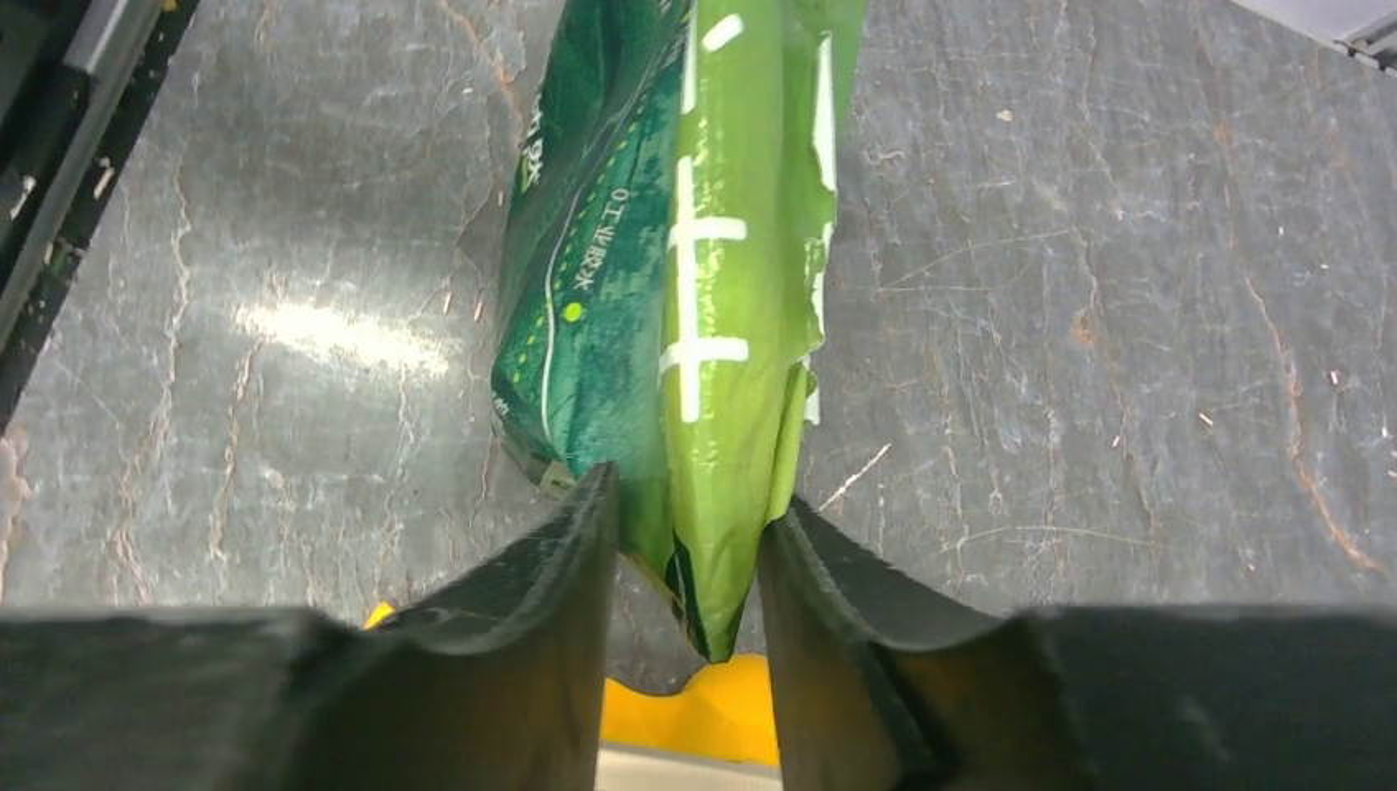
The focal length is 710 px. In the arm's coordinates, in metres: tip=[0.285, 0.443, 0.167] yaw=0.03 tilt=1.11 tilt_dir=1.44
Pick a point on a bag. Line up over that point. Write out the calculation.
Bag: at (725, 163)
Spot straight below the gripper: (685, 481)
Gap right in the picture ≈ -0.010 m (as if seen from straight overhead; perspective puts the point's pixel right of the landing spot)
Gap up in the picture ≈ 0.043 m
Picture right, in the arm's axes = (cos(yaw), sin(yaw)) = (cos(0.03), sin(0.03)) = (1.000, 0.030)
Picture up, in the arm's axes = (-sin(yaw), cos(yaw)) = (-0.030, 1.000)
Move = gap right × picture right + gap up × picture up = -0.010 × (1.000, 0.030) + 0.043 × (-0.030, 1.000) = (-0.011, 0.043) m
Goal = tip + move = (0.285, 0.443) + (-0.011, 0.043) = (0.274, 0.486) m
Length of the move = √((-0.011)² + 0.043²) = 0.044 m
Lined up before moving (within 0.02 m)? 0.044 ≥ 0.02, so no
